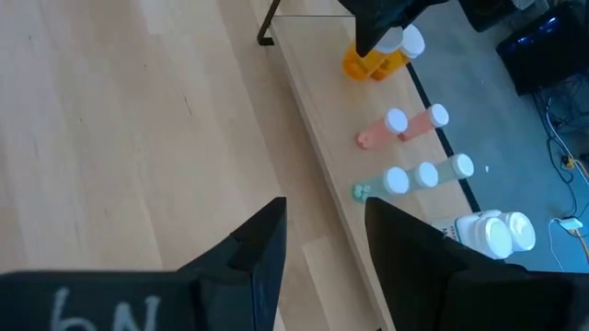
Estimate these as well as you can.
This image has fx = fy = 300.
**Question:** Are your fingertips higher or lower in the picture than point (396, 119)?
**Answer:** lower

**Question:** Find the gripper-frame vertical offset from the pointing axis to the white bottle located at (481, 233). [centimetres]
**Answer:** 10.9 centimetres down

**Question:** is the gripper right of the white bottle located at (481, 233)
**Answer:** no

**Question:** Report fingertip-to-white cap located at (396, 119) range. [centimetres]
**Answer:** 23.7 centimetres

